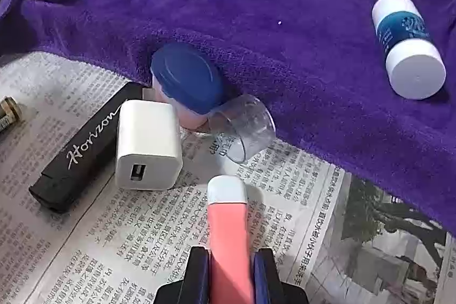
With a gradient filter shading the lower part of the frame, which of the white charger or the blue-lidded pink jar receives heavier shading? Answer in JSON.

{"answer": "the white charger"}

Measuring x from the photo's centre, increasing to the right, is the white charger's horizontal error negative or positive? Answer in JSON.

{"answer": "negative"}

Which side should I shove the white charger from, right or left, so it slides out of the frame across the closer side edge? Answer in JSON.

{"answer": "right"}

